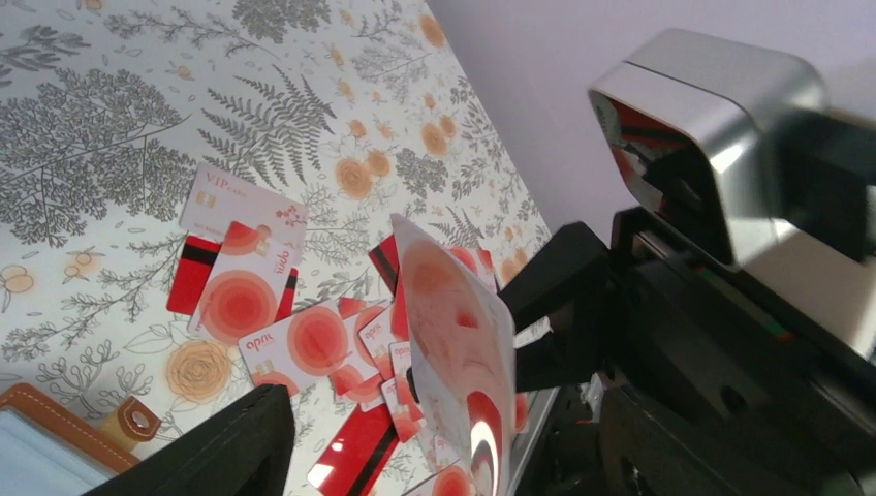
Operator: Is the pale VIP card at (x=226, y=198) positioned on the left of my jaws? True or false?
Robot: True.
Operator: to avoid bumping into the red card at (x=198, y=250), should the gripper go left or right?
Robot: Right.
